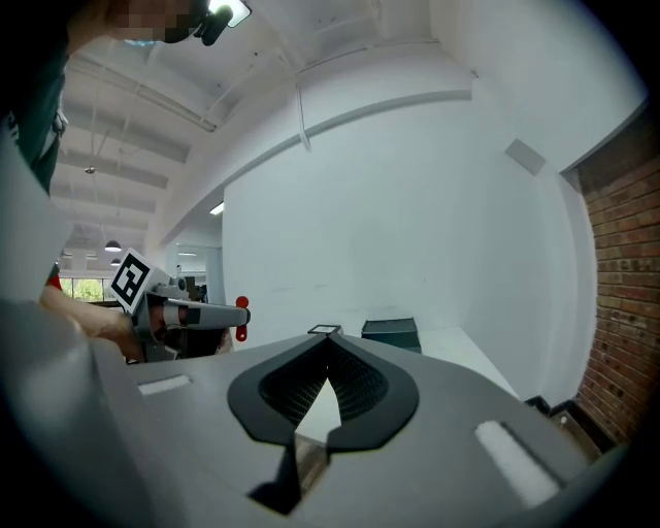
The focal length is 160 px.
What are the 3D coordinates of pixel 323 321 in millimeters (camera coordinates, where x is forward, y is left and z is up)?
(859, 47, -349)

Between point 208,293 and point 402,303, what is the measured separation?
16.735 ft

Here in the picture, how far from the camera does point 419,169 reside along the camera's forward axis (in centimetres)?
68.7

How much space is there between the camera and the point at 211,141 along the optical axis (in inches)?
60.17

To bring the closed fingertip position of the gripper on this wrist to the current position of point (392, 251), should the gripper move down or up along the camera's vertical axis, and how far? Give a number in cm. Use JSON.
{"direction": "up", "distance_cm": 9.9}

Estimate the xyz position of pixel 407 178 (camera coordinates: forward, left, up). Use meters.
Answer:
(0.711, -0.397, 0.424)

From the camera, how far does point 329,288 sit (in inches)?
33.61

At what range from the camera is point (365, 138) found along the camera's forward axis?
798mm

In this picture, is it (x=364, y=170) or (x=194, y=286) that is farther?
(x=194, y=286)

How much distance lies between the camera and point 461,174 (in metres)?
0.600

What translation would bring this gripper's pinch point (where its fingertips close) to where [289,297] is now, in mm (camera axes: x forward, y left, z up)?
(848, 260, -183)

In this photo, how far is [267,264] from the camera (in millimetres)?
1036

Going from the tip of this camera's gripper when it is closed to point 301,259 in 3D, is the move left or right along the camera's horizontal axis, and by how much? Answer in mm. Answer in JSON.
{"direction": "left", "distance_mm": 173}

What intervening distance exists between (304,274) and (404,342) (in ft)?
2.075

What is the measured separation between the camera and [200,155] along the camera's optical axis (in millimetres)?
1640

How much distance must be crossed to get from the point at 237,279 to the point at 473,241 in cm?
157.3

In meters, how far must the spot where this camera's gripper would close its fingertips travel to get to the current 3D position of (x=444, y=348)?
0.645

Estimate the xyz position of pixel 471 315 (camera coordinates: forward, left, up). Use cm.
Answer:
(56.7, -66.2, -25.9)

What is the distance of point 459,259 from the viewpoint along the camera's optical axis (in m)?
0.611

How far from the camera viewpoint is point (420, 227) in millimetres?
689

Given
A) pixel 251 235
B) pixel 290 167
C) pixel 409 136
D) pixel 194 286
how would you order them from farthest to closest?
pixel 194 286
pixel 251 235
pixel 290 167
pixel 409 136

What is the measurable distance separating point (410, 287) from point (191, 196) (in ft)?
8.705

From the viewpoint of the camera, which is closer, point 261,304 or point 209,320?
point 209,320

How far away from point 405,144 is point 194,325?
1.088 meters

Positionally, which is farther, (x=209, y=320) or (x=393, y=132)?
(x=393, y=132)

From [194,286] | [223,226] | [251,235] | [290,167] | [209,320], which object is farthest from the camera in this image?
[194,286]

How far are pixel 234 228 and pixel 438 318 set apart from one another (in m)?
1.563
